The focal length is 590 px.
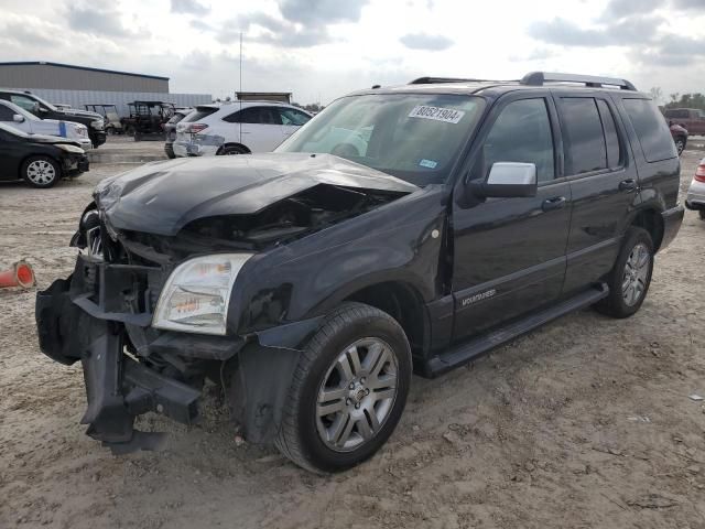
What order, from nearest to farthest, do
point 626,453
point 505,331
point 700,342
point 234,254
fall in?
point 234,254 → point 626,453 → point 505,331 → point 700,342

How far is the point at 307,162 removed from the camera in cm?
330

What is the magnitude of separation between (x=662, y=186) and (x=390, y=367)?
3.33 meters

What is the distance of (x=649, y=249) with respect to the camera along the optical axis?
5047mm

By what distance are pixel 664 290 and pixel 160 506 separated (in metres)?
5.15

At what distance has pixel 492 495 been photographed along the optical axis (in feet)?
8.93

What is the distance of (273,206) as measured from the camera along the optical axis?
8.25ft

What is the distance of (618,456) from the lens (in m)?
3.04

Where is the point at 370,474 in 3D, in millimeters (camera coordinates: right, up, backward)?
(87, -1008, -2857)

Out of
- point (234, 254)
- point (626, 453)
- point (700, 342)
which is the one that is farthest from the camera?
point (700, 342)

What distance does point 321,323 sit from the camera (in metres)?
2.57

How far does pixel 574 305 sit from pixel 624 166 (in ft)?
3.78

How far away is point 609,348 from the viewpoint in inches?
175

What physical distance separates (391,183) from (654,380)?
92.2 inches

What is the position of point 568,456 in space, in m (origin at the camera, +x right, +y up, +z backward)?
(1.10, -0.98, -3.03)

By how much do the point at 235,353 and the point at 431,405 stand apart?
1.56 m

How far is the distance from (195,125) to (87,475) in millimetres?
11120

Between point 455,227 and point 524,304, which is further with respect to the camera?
point 524,304

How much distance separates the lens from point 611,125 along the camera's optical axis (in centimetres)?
445

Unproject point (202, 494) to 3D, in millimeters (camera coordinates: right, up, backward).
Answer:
(-681, -1041, -2695)

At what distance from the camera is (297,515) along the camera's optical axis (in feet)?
8.44

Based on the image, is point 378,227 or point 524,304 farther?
point 524,304

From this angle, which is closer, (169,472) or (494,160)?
(169,472)
